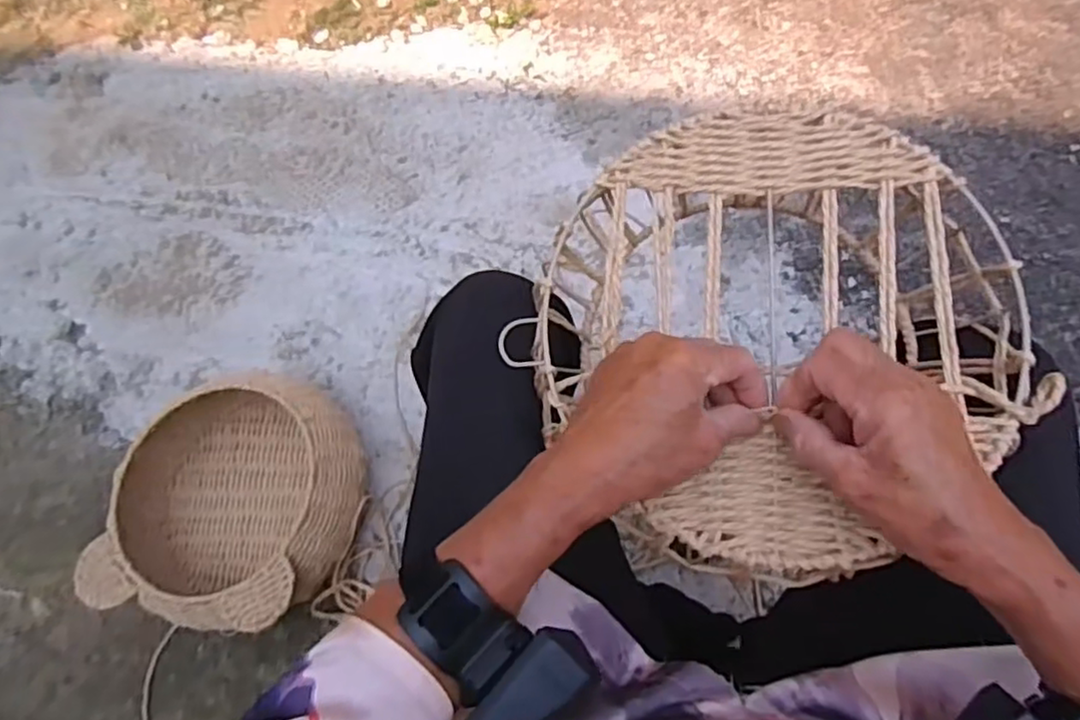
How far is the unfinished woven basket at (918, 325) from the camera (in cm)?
39.8
